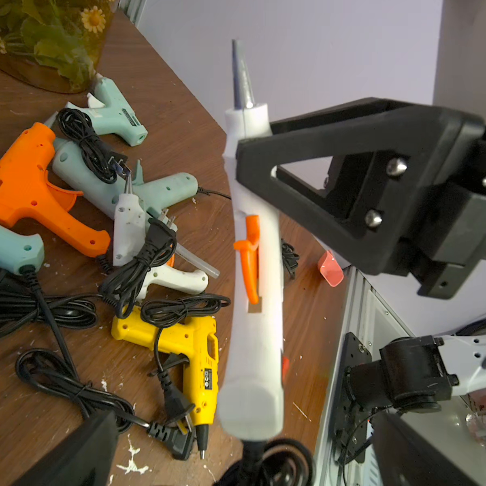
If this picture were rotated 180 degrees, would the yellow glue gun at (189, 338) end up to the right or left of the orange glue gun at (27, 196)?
left
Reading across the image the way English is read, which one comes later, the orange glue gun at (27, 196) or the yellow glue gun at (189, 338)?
the yellow glue gun
